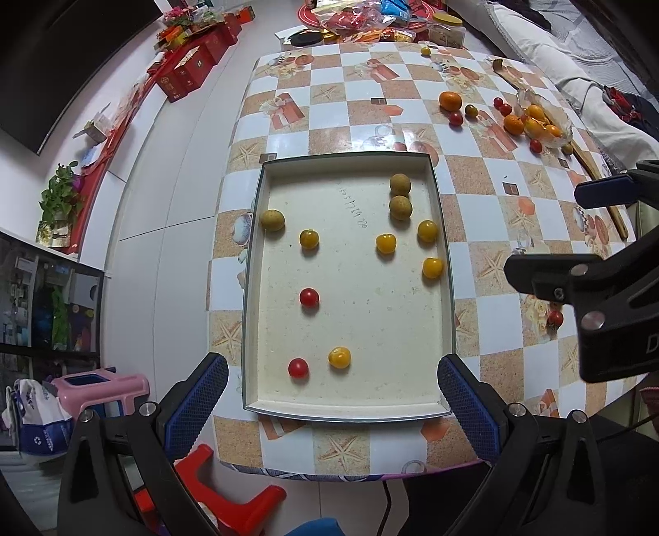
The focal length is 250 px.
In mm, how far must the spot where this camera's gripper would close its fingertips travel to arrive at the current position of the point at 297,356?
145

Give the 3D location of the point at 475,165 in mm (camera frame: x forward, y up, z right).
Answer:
(288, 162, 201)

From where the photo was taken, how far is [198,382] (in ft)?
0.28

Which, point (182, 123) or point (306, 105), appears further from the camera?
point (182, 123)

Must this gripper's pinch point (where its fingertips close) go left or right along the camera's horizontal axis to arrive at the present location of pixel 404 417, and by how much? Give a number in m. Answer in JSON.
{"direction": "right", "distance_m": 0.069}

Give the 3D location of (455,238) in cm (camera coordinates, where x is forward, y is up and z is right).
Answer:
(27.2, 5.1, 14.6)

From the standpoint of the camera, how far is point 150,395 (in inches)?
33.88

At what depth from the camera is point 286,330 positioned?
0.890 feet

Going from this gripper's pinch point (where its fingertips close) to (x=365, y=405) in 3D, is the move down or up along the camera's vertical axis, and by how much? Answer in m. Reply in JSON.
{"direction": "down", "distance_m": 0.096}

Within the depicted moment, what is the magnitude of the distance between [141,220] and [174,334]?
0.68 meters

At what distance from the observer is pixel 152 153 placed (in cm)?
118.0

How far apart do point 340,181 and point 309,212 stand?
5.6cm

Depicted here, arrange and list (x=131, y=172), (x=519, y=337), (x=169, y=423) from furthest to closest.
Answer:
(x=131, y=172), (x=519, y=337), (x=169, y=423)

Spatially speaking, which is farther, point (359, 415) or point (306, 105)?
point (306, 105)

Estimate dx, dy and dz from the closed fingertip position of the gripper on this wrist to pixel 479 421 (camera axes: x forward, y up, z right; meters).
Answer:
(-0.063, -0.014, 0.052)

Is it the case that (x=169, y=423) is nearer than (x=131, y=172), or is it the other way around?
(x=169, y=423)

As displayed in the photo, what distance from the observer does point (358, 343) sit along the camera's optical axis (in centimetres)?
25.8

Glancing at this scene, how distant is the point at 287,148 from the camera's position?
1.087 ft

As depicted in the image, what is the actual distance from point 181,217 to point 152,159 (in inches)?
25.27

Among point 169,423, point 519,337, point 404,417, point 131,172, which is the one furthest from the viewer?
point 131,172

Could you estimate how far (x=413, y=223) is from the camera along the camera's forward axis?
0.915 ft

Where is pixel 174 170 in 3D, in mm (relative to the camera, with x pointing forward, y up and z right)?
(1098, 603, -856)

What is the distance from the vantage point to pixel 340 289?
0.27 metres

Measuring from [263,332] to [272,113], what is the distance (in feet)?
1.14

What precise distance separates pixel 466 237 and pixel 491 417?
25.3 cm

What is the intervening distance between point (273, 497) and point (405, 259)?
3.146 ft

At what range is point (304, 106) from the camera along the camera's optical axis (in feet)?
1.15
